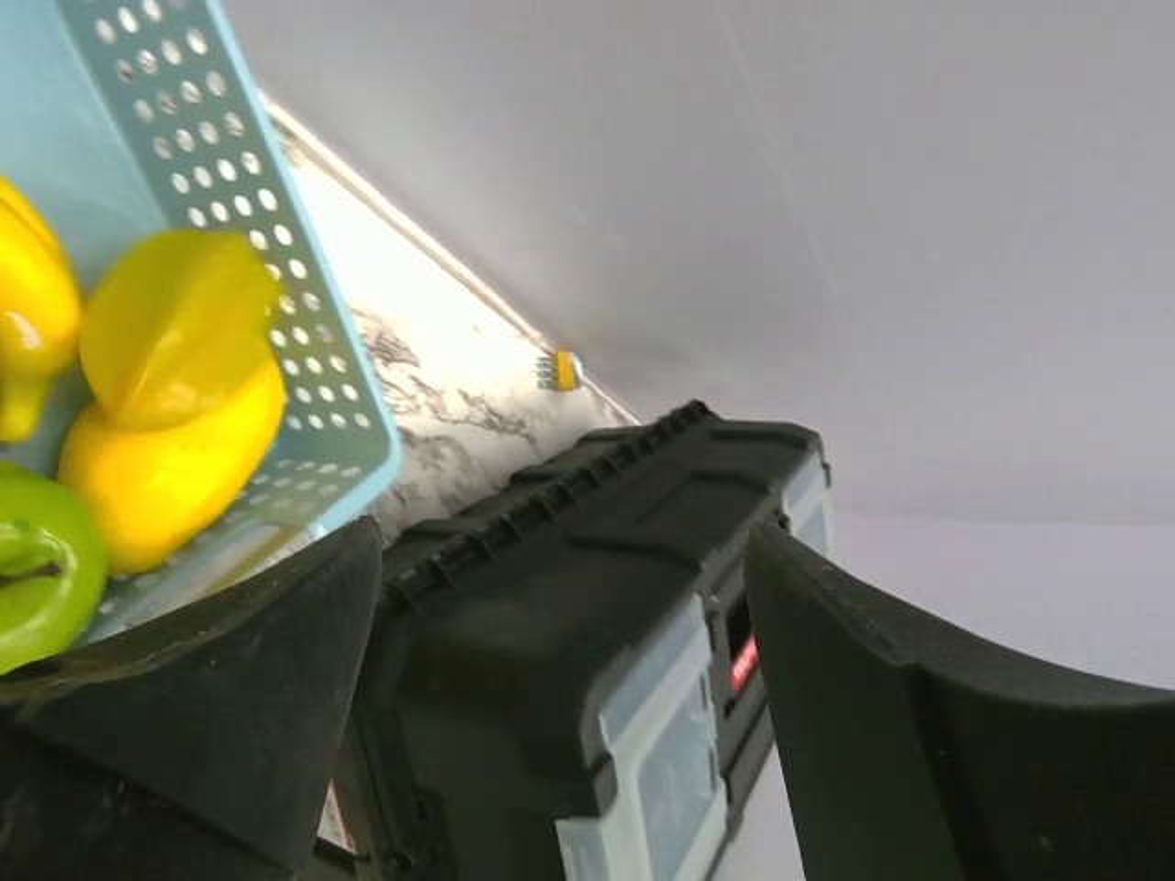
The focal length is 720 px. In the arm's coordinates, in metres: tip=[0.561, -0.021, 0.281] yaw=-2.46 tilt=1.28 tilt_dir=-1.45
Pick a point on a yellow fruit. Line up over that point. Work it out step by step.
Yellow fruit: at (153, 487)
Going straight down, the gripper lands at: (83, 525)
Gap right in the picture: about 0.026 m
Gap up in the picture: about 0.014 m
Picture right, in the arm's axes = (cos(yaw), sin(yaw)) = (cos(-2.46), sin(-2.46)) = (-0.777, -0.630)
Picture up, in the arm's axes = (-sin(yaw), cos(yaw)) = (0.630, -0.777)
Move = gap right * picture right + gap up * picture up = 0.026 * (-0.777, -0.630) + 0.014 * (0.630, -0.777) = (-0.011, -0.027) m
Target = tip + move = (0.561, -0.021) + (-0.011, -0.027) = (0.550, -0.048) m
Distance to move = sqrt((-0.011)^2 + (-0.027)^2) = 0.029 m
Lined up already (within 0.02 m)? 0.029 >= 0.02, so no
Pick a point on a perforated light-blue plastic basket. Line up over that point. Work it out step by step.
Perforated light-blue plastic basket: at (136, 136)
Going straight down, the gripper lands at: (83, 525)
Gap right in the picture: about 0.029 m
Gap up in the picture: about 0.162 m
Picture right, in the arm's axes = (cos(yaw), sin(yaw)) = (cos(-2.46), sin(-2.46)) = (-0.777, -0.630)
Picture up, in the arm's axes = (-sin(yaw), cos(yaw)) = (0.630, -0.777)
Move = gap right * picture right + gap up * picture up = 0.029 * (-0.777, -0.630) + 0.162 * (0.630, -0.777) = (0.080, -0.144) m
Target = tip + move = (0.561, -0.021) + (0.080, -0.144) = (0.641, -0.165) m
Distance to move = sqrt(0.080^2 + (-0.144)^2) = 0.165 m
Lined up already (within 0.02 m)? 0.165 >= 0.02, so no
